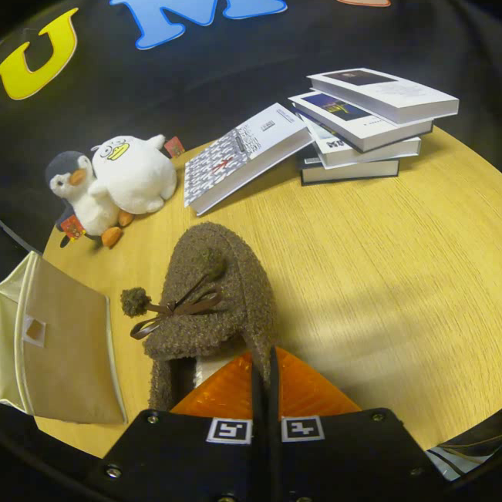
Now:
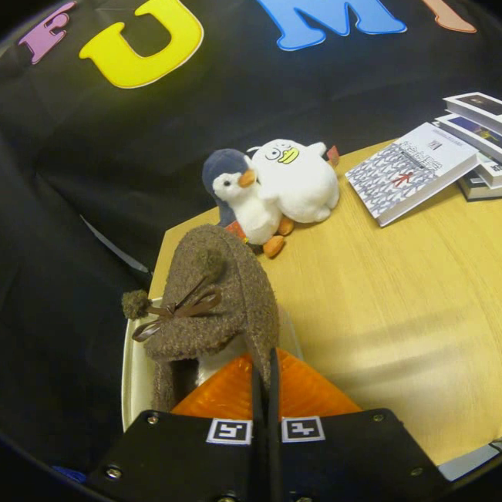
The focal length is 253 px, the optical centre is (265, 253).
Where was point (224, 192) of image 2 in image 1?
[58, 190]
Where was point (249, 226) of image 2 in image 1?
[84, 219]
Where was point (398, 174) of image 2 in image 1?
[220, 160]
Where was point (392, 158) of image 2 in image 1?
[225, 144]
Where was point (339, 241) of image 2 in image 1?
[160, 231]
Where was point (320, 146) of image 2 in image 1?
[158, 139]
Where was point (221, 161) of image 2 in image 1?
[56, 164]
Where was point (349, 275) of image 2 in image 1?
[156, 265]
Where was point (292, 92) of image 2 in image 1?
[146, 87]
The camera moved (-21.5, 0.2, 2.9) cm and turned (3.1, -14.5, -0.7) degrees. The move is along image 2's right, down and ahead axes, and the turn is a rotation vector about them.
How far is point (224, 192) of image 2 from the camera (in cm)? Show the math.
In image 1: (58, 190)
Lens distortion: too large to triangulate
Depth ≈ 41.3 cm
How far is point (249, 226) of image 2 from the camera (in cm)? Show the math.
In image 1: (84, 219)
Lens distortion: too large to triangulate
Depth ≈ 46.1 cm
